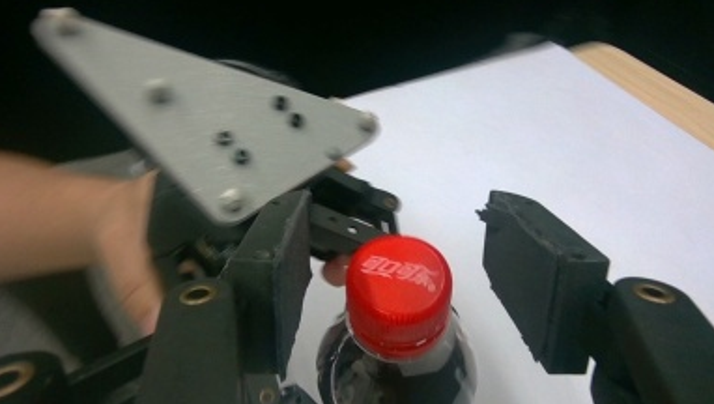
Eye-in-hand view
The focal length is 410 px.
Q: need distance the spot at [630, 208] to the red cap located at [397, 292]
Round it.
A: 14 inches.
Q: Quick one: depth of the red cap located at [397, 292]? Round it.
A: 3 inches.
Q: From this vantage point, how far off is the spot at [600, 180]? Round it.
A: 15 inches.
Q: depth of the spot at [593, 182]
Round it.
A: 15 inches.
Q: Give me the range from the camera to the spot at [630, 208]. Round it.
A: 14 inches.
